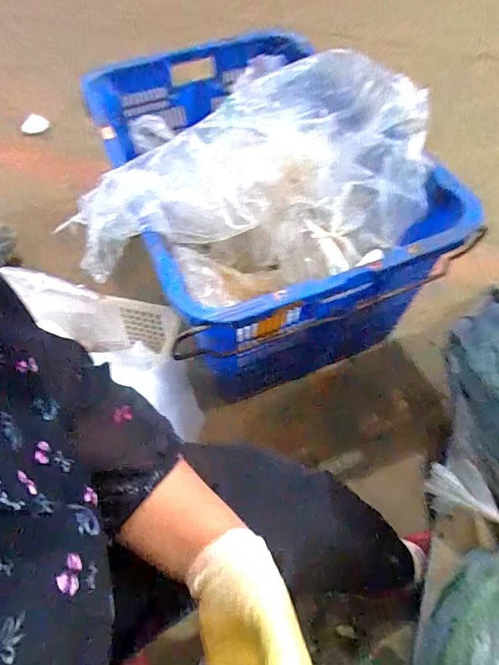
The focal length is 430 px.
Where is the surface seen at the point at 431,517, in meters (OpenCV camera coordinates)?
(0.258, 0.262, 0.602)

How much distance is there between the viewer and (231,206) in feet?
2.023

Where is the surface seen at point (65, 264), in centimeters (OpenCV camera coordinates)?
(-48.3, -17.9, 111.6)

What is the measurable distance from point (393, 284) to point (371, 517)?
362 mm

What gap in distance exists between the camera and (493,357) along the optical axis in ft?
1.718

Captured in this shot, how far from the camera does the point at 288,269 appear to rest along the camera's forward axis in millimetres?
731

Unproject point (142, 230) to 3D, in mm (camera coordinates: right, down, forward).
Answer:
(-145, -138, 579)

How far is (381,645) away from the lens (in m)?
0.631

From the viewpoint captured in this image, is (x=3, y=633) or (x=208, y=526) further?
(x=208, y=526)

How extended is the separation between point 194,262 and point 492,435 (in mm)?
469

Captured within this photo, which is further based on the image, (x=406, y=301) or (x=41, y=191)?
(x=41, y=191)

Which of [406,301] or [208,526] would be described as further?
[406,301]

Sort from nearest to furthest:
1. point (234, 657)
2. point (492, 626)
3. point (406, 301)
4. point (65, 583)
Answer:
1. point (65, 583)
2. point (234, 657)
3. point (492, 626)
4. point (406, 301)

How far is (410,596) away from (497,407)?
1.086 ft

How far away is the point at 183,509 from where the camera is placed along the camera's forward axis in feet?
1.056

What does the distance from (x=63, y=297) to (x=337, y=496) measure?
59.3 cm

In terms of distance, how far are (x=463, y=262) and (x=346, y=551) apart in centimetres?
117.2

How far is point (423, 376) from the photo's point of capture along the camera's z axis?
83.4 cm

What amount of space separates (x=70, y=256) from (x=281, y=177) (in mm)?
702

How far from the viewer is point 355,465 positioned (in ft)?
2.648

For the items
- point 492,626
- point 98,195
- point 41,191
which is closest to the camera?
point 492,626

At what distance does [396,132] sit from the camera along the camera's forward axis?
25.67 inches

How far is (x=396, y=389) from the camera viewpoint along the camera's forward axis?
33.25 inches
